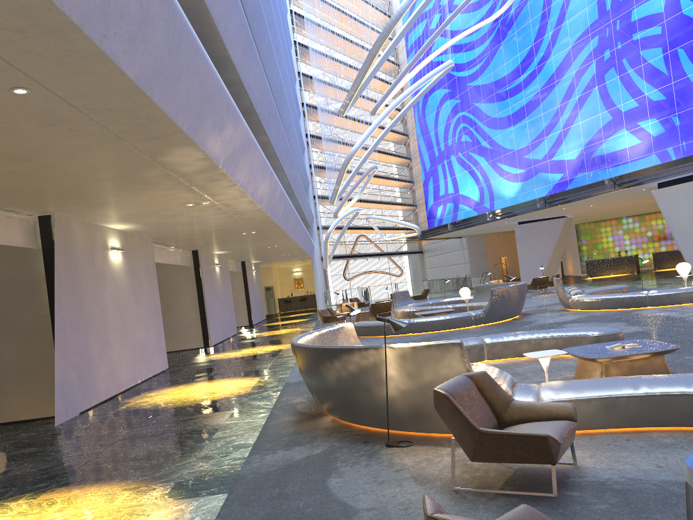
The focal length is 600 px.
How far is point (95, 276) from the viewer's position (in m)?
11.6

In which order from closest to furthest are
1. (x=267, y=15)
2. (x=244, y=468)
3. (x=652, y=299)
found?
(x=244, y=468), (x=652, y=299), (x=267, y=15)

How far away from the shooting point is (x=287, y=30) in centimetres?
4133

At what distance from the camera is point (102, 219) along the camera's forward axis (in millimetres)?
11607

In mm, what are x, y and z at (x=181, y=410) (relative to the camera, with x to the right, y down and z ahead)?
(-2583, 2030, 9362)

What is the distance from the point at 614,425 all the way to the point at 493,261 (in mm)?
48307

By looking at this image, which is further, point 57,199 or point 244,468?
point 57,199

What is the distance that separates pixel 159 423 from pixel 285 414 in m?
1.92

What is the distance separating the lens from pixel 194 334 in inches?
828

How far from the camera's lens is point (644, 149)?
86.3ft

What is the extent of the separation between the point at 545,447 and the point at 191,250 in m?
18.4

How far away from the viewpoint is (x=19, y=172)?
7157 millimetres

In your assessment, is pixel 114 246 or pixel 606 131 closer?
pixel 114 246

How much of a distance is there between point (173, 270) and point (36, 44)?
57.9 feet

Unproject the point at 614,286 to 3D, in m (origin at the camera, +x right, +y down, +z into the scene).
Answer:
(8.79, 0.20, 19.65)

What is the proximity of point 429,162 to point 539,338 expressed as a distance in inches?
1464

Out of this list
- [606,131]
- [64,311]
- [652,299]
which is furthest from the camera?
[606,131]

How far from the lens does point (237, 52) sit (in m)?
11.3

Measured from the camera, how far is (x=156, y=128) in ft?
20.1

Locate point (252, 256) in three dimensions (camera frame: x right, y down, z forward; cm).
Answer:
(-453, -116, 2881)

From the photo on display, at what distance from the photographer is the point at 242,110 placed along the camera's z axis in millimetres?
16560

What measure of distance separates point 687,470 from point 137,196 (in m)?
8.58

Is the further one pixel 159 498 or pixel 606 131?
pixel 606 131
